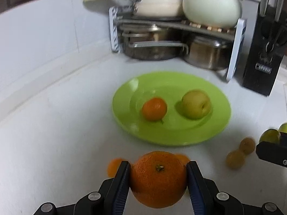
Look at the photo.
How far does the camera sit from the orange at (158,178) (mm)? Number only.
99
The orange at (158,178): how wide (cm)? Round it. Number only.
4
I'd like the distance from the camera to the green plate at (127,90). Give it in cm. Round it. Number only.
33
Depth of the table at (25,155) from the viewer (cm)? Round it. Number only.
22
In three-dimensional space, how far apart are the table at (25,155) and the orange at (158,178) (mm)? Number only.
264
